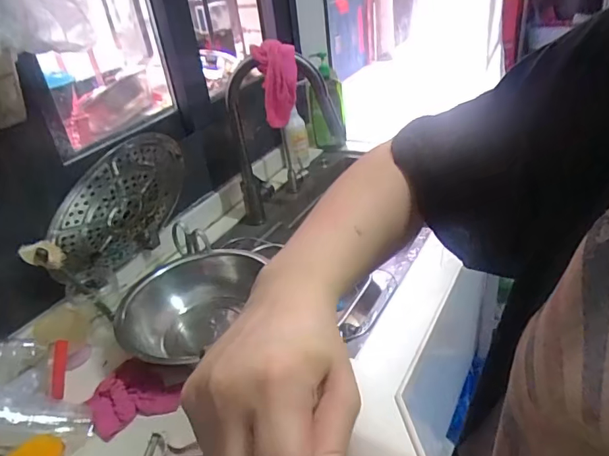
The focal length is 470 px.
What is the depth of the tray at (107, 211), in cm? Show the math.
Endpoints: (64, 264), (180, 148)
Physical size ≈ 30.4 cm
Size in the image = √((180 − 64)² + (264 − 148)²) = 164 px
Distance from the camera = focal length × physical size ÷ size in the image = 470 × 30.4 ÷ 164 = 87.1 cm
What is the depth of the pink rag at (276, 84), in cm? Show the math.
Endpoints: (265, 40), (286, 125)
Physical size ≈ 18.6 cm
Size in the image = √((286 − 265)² + (125 − 40)²) = 88 px
Distance from the camera = focal length × physical size ÷ size in the image = 470 × 18.6 ÷ 88 = 99.3 cm
